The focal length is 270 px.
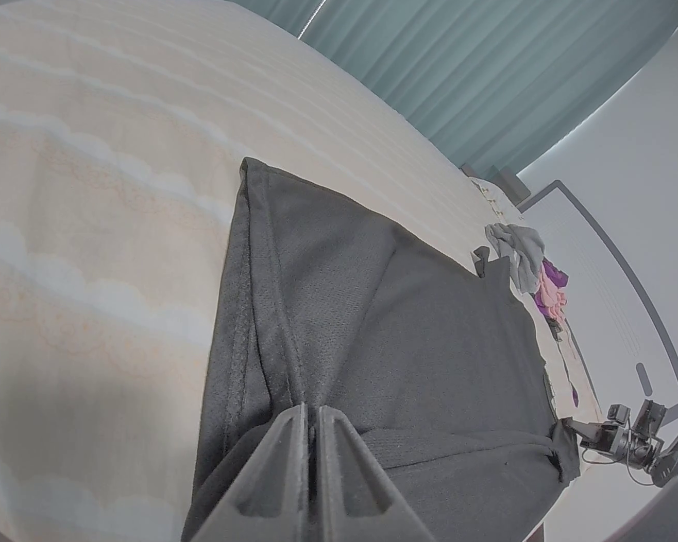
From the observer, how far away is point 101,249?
9.1cm

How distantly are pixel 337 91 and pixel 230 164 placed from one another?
523 mm

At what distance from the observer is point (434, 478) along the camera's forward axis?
12.5 centimetres

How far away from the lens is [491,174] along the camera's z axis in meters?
1.859

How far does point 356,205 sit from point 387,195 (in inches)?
4.85

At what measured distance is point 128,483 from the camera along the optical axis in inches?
2.27

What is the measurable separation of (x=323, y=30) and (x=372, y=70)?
1.111 feet

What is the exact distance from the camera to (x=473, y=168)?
180.4 cm

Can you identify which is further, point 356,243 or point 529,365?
point 529,365

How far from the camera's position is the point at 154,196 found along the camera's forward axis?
4.83 inches

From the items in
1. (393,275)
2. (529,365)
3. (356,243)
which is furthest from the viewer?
(529,365)

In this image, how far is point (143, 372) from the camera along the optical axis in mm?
82

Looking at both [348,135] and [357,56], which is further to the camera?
[357,56]

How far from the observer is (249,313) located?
0.402ft

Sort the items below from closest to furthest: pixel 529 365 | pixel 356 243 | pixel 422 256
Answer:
pixel 356 243
pixel 422 256
pixel 529 365

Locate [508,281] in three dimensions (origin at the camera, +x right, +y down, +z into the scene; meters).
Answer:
(0.334, 0.020, 0.484)

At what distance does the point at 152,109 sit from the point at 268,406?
21.5 centimetres

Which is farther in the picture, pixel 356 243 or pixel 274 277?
pixel 356 243

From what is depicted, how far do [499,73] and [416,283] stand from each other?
1.794m

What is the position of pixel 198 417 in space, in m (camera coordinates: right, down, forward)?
(-0.054, 0.057, 0.087)

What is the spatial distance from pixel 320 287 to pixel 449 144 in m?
1.885

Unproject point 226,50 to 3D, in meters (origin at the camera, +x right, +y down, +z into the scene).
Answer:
(-0.162, -0.339, 0.315)

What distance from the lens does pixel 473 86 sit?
52.51 inches
